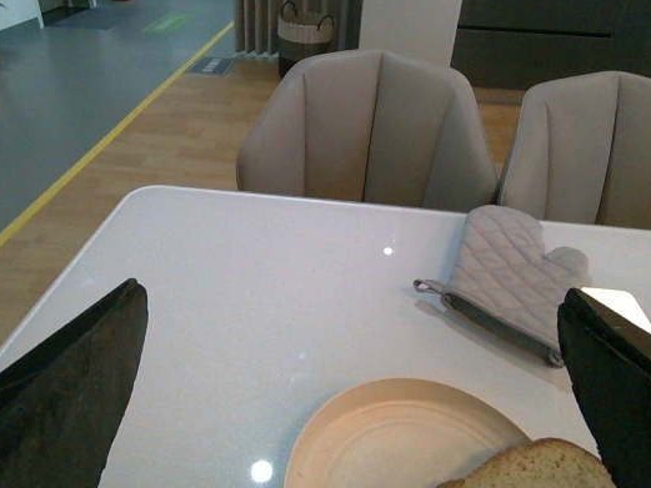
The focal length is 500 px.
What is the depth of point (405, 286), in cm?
63.0
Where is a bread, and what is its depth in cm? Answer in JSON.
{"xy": [542, 464], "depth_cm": 38.3}
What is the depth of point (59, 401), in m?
0.071
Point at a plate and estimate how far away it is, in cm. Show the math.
Pixel: (394, 438)
Opposite edges: (300, 433), (524, 433)
Span in pixels = 524 - 300 = 224 px
Real span ~ 19.3 cm
Depth = focal length * real span / span in pixels = 500 * 19.3 / 224 = 43.1 cm
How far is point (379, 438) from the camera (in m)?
0.450
